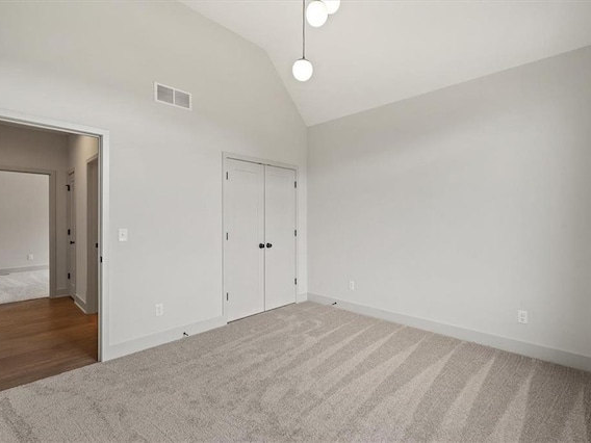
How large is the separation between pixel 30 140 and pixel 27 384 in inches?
160

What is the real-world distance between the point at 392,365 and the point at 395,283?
53.4 inches

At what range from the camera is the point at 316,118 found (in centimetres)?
482

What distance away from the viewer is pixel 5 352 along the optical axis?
3.18 metres

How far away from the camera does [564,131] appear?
276 cm

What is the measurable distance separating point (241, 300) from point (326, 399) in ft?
6.99

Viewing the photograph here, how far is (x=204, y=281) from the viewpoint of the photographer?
3708 mm

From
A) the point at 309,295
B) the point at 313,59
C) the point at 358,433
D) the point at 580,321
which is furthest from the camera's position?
the point at 309,295

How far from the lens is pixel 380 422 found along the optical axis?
6.57ft

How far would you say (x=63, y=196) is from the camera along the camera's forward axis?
537 cm

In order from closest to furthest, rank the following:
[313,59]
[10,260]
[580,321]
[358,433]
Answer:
[358,433] → [580,321] → [313,59] → [10,260]

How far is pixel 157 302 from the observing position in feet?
10.8

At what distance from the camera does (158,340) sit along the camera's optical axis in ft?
10.8

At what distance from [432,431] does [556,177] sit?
251cm

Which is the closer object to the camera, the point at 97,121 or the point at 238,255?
the point at 97,121

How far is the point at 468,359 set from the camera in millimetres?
2880

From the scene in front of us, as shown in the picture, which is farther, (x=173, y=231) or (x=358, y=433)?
(x=173, y=231)

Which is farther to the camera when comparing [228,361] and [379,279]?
[379,279]

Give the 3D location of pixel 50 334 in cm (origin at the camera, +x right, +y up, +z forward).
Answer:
(-290, -134, 365)

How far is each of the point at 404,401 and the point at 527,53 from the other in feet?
11.0

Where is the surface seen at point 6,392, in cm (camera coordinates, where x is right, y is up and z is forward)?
(-225, -134, 241)

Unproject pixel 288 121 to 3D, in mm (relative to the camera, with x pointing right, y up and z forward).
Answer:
(-101, 1574, 4773)

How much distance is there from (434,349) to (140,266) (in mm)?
3144
